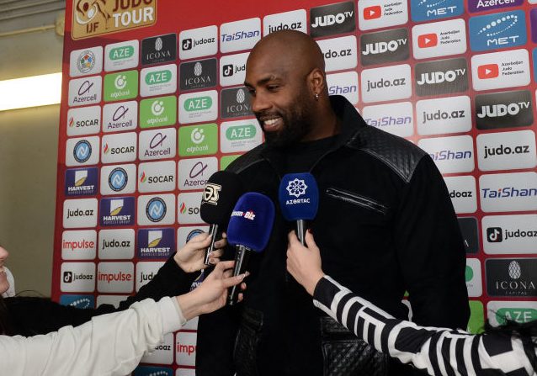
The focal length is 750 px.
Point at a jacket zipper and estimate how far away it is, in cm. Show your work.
Pixel: (357, 199)
Endpoints: (326, 189), (387, 210)
Span in the image = sqrt((387 - 326)^2 + (210 - 189)^2) = 65 px
True span ≈ 14.0 cm
Distance from the camera = focal length * true span / span in the image = 750 * 14.0 / 65 = 161.5 cm
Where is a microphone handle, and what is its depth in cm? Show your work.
Pixel: (237, 271)
Endpoints: (231, 304), (244, 246)
Span in the image = sqrt((244 - 231)^2 + (304 - 246)^2) = 59 px
True span ≈ 11.9 cm
Distance from the camera = focal length * true span / span in the image = 750 * 11.9 / 59 = 151.3 cm
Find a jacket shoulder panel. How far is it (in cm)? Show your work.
Pixel: (389, 150)
Endpoints: (356, 133), (417, 165)
Span in the image = sqrt((417 - 356)^2 + (165 - 133)^2) = 69 px
True span ≈ 15.3 cm
Distance from the camera = focal length * true span / span in the image = 750 * 15.3 / 69 = 166.3 cm
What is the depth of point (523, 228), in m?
2.11
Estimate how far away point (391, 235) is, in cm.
163.0
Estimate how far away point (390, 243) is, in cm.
162.6
